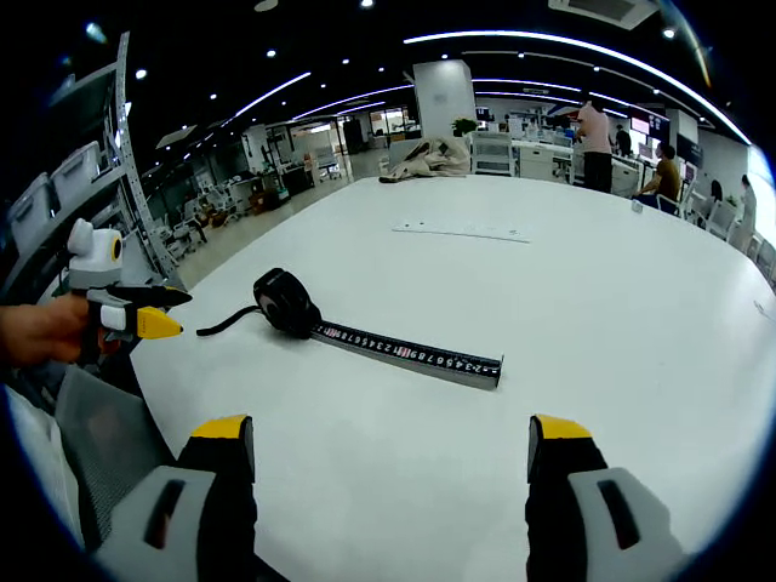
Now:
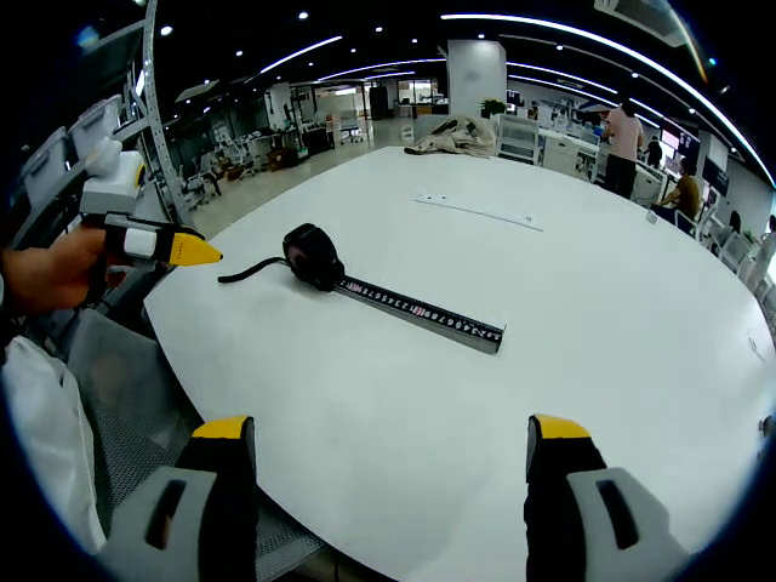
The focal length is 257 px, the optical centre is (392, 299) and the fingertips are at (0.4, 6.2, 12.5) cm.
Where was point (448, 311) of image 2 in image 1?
[436, 348]
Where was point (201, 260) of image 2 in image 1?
[163, 333]
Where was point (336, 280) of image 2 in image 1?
[312, 327]
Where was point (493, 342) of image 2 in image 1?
[491, 376]
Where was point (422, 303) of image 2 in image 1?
[407, 343]
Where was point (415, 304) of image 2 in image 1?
[399, 345]
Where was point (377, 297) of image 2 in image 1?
[357, 341]
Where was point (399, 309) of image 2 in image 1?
[382, 352]
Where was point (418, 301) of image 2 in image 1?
[402, 341]
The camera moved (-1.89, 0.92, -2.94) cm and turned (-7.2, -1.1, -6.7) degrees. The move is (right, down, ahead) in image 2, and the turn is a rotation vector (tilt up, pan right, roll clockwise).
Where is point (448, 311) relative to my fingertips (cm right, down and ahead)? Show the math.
Match in image 1: (436, 348)
Lens distortion: small
With the camera's turn undone = (436, 348) rotated by (7.2, 1.1, 6.7) degrees = (436, 320)
Shift in x = 436 - 448 = -12 px
Pixels from centre = 436 - 392 = 44 px
Depth = (focal length * move right - pixels from centre * move ahead) / shift = (257 * (-1.89) - 44 * (-2.94)) / (-12) = (-485.73 - (-129.36)) / (-12) = -356.37 / (-12) = 29.7 cm
Right of the camera = (x - centre x) * depth / focal length = (448 - 392) * 29.7 / 257 = 6.5 cm
Down from the camera = (y - centre y) * depth / focal length = (311 - 299) * 29.7 / 257 = 1.4 cm
From the fingertips = (right, down, depth) - fingertips = (6.5, 1.4, 29.7) - (0.4, 6.2, 12.5) = (6.1, -4.8, 17.2) cm
Is that point where the fingertips would close? no
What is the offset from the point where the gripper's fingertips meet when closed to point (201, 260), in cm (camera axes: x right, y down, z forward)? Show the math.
Match in image 1: (163, 333)
Lens distortion: too large to triangulate
Estimated depth ~ 17.8 cm
Right of the camera ~ -16.7 cm
Down from the camera ~ -3.4 cm
From the fingertips = (right, down, depth) - fingertips = (-16.7, -3.4, 17.8) - (0.4, 6.2, 12.5) = (-17.1, -9.6, 5.3) cm
Is that point where the fingertips would close? no
